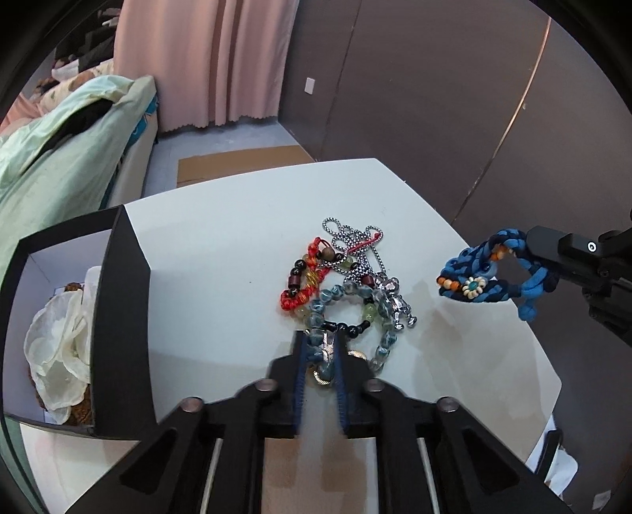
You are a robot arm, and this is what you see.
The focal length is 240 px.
[INFO] pixel x=181, y=398 depth from viewpoint (centimeters): 10
[INFO] camera distance difference pixel x=251, y=197 vs pixel x=318, y=270 (centimeters): 4
[INFO] pixel x=180, y=129 distance from lens (centimeters): 118
[INFO] front-most of pixel x=160, y=326, pixel x=294, y=161: pixel x=160, y=326
